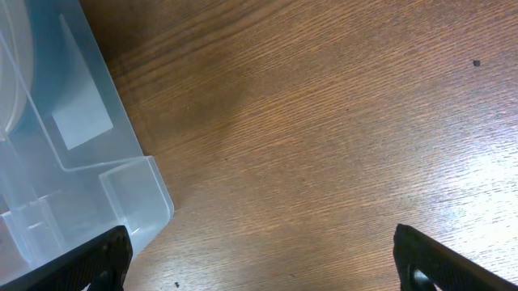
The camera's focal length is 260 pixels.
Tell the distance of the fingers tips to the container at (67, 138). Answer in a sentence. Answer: The container sits 0.294 m from the gripper's fingertips.
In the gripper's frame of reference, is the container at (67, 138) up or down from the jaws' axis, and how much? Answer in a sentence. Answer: Shift 0.044 m down.
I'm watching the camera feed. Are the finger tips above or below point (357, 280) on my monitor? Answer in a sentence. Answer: The finger tips appear above point (357, 280) in the camera image.
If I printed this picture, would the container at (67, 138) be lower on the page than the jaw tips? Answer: No.
